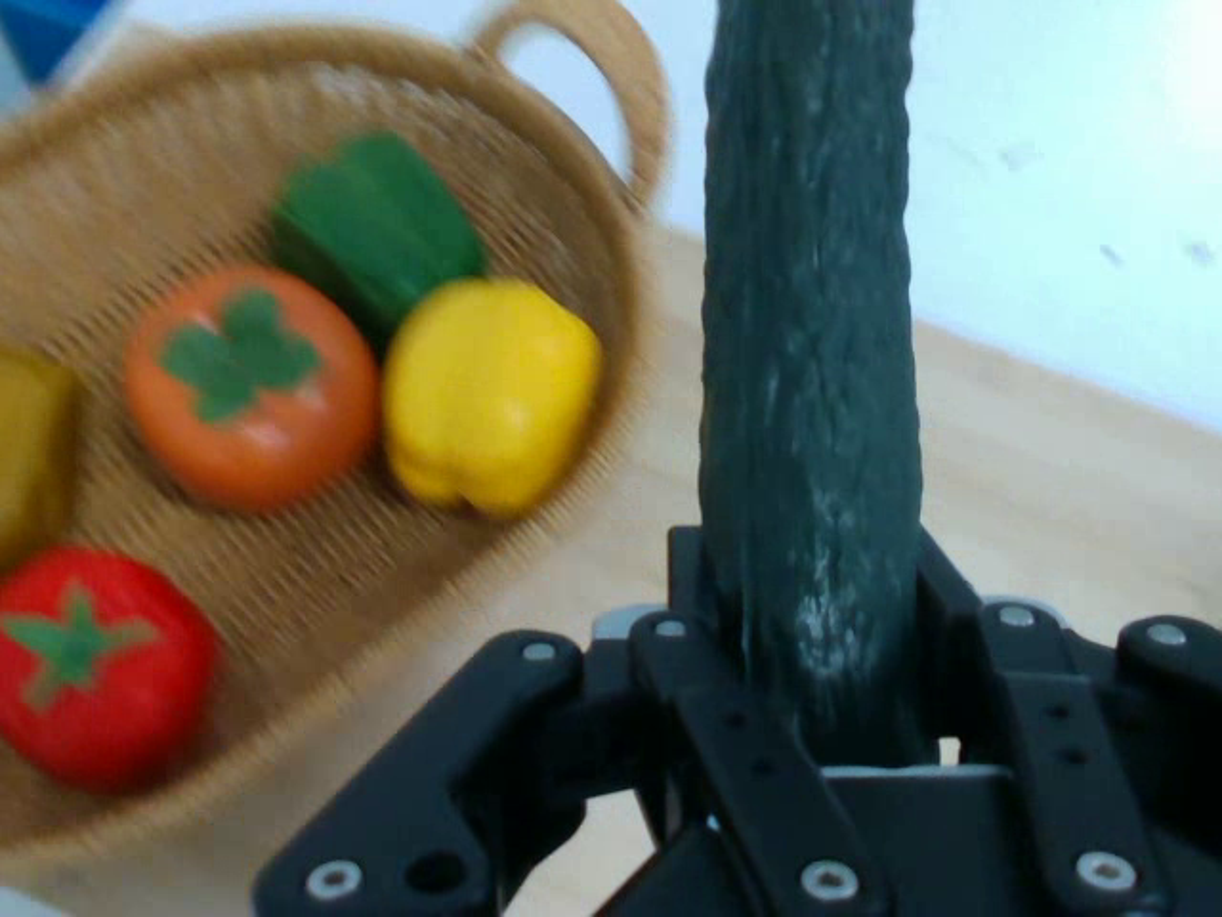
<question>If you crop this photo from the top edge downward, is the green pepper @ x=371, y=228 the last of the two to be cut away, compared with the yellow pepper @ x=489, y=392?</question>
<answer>No.</answer>
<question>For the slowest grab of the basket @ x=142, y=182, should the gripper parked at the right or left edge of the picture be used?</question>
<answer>Right.</answer>
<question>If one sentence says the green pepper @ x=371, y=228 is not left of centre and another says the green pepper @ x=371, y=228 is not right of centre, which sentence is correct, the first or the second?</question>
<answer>The second.</answer>
